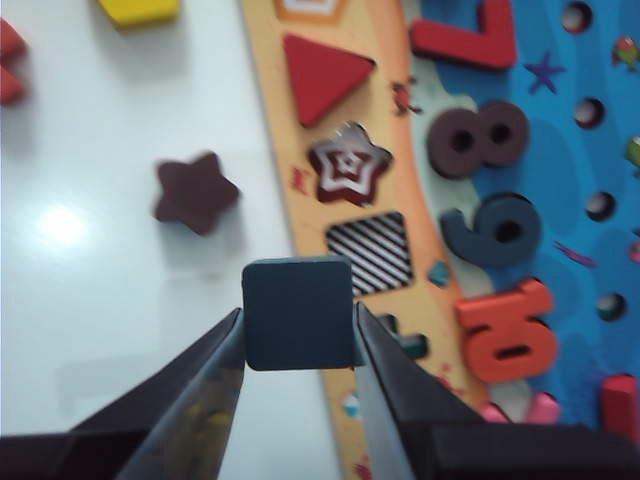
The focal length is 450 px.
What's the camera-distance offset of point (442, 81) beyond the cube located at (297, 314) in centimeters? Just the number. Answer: 4.8
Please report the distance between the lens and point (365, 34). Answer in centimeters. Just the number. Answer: 18.1
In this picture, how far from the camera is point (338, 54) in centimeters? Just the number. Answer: 17.6
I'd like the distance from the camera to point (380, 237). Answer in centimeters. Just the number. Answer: 19.1
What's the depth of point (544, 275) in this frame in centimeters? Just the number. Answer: 19.2
